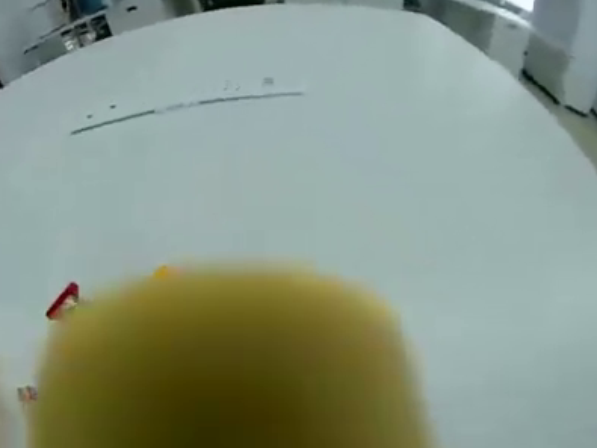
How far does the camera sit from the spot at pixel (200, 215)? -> The spot at pixel (200, 215) sits about 0.217 metres away.
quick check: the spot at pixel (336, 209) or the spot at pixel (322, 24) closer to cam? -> Closer: the spot at pixel (336, 209)
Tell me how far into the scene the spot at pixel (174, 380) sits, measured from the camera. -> Looks like 0.093 metres.
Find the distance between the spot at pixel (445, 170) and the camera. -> Close to 0.255 metres.
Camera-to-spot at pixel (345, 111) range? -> Around 0.309 metres.
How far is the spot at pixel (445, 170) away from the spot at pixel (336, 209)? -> About 0.115 metres.
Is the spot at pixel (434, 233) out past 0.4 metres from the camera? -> nope
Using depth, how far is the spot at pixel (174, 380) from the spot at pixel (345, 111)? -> Approximately 0.289 metres.
